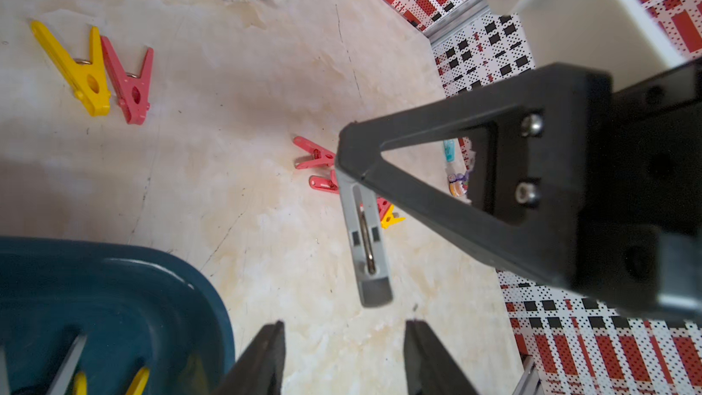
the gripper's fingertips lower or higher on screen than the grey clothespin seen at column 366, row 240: lower
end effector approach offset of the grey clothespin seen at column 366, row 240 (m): 0.02
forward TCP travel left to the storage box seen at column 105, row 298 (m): 0.05
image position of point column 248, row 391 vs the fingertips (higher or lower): lower
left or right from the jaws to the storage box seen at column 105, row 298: left
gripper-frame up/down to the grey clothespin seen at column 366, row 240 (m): up 0.02
